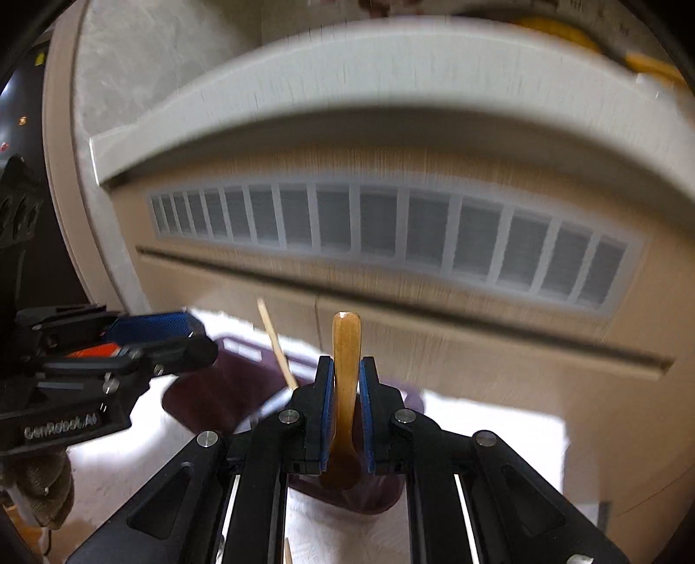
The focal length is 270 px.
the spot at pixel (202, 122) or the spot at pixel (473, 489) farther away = spot at pixel (202, 122)
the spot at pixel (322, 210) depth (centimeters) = 21.6
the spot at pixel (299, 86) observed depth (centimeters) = 14.0
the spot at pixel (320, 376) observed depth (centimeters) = 11.0
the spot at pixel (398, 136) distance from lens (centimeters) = 15.9
